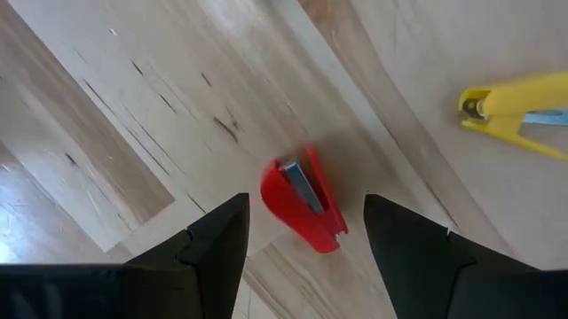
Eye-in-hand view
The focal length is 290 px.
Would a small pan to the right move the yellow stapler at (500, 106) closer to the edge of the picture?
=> No.
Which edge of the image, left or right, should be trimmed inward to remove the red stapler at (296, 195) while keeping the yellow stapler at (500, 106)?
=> Left.
